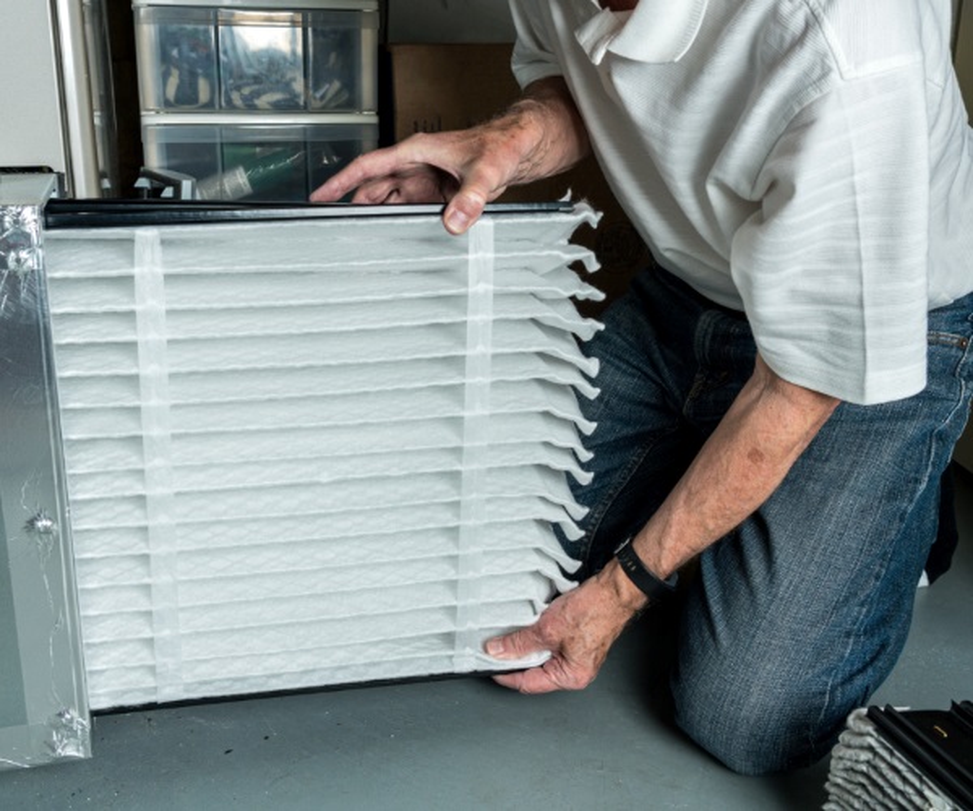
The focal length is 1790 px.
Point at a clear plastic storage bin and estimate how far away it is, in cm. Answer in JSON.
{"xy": [257, 156], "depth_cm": 221.8}
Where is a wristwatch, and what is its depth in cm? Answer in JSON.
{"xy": [644, 574], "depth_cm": 162.3}
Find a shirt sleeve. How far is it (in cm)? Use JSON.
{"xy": [845, 244], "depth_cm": 141.6}
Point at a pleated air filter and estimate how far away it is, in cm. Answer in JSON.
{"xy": [317, 445], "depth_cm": 146.8}
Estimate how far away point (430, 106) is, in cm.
230.0
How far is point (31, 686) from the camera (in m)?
1.455
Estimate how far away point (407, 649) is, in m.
1.583
